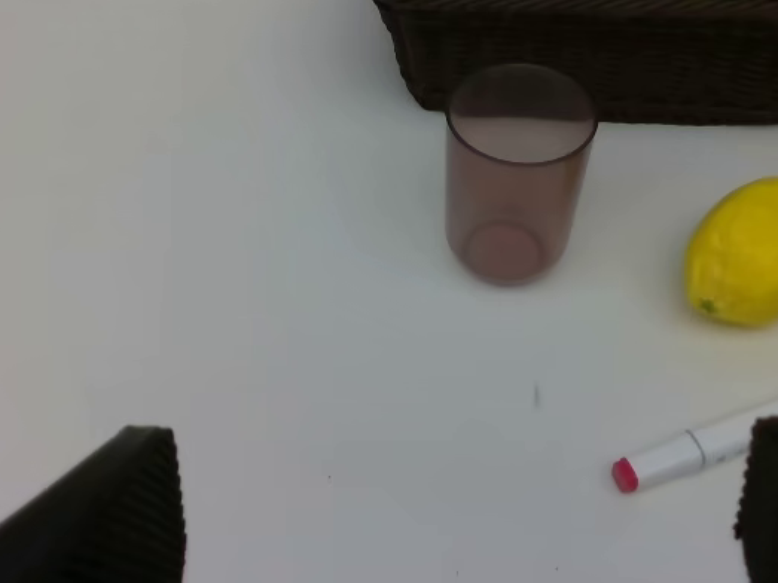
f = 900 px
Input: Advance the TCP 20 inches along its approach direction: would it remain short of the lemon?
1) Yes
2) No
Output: 2
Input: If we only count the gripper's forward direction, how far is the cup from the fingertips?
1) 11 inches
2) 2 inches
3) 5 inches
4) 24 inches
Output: 1
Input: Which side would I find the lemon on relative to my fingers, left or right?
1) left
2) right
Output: 2
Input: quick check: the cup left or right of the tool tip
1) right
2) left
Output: 1
